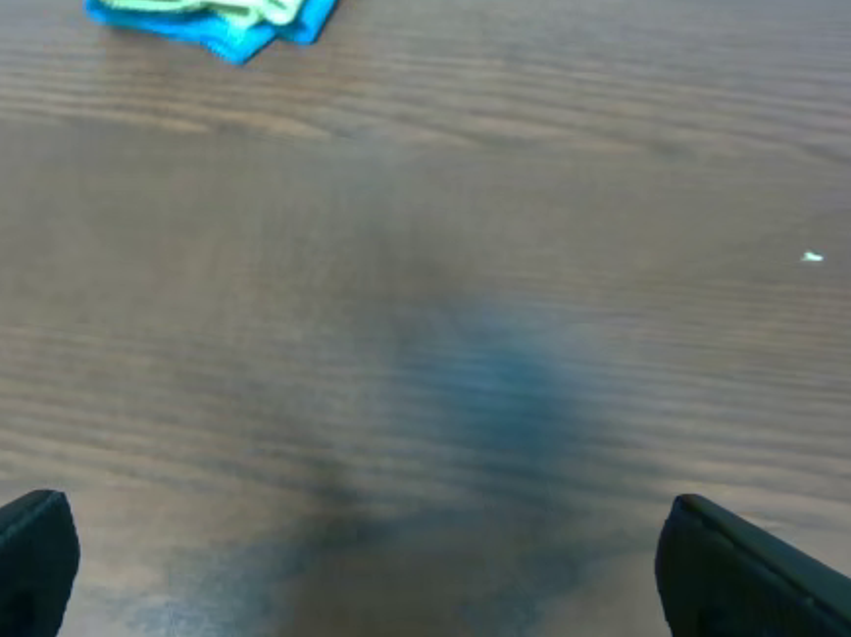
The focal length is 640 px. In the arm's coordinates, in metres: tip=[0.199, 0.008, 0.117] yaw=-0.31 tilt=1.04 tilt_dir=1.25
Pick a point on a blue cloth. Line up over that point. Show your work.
Blue cloth: at (236, 44)
Going straight down, the gripper lands at: (352, 632)
Offset right in the image ≈ -0.067 m
Offset up in the image ≈ 0.286 m
Image right, in the arm's axes = (cos(yaw), sin(yaw)) = (cos(-0.31), sin(-0.31)) = (0.952, -0.305)
Image up, in the arm's axes = (-sin(yaw), cos(yaw)) = (0.305, 0.952)
Move = offset right × image right + offset up × image up = -0.067 × (0.952, -0.305) + 0.286 × (0.305, 0.952) = (0.023, 0.293) m
Target = tip + move = (0.199, 0.008) + (0.023, 0.293) = (0.222, 0.301) m
Length of the move = √(0.023² + 0.293²) = 0.294 m
Lined up already (within 0.02 m)? 0.294 ≥ 0.02, so no
